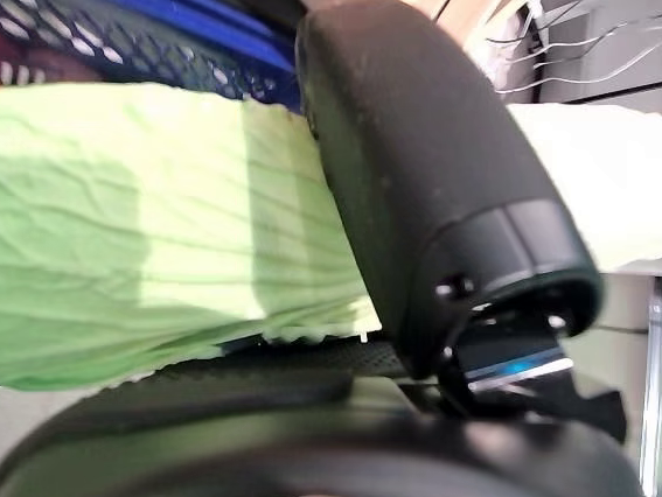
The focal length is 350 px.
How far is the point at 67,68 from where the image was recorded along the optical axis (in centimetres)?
35.7

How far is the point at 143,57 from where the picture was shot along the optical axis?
1.195 feet

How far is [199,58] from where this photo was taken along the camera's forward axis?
1.219 ft

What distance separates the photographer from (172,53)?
362 millimetres

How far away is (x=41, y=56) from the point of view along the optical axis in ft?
1.11

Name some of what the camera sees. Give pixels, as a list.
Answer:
- green leaves [131,230]
